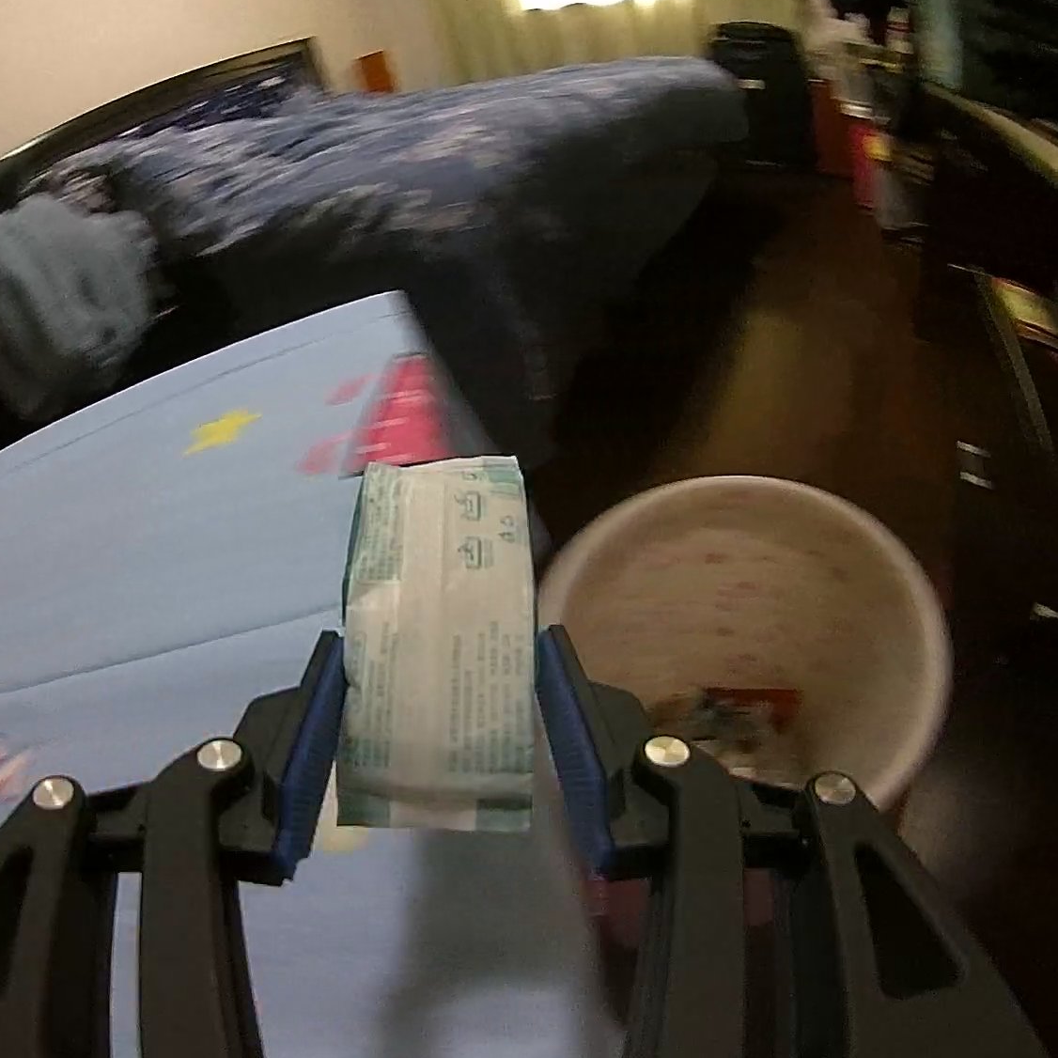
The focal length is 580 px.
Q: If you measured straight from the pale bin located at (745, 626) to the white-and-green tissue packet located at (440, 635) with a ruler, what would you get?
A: 35.9cm
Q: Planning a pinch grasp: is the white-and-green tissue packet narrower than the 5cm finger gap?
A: yes
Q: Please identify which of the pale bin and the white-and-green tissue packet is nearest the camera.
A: the white-and-green tissue packet
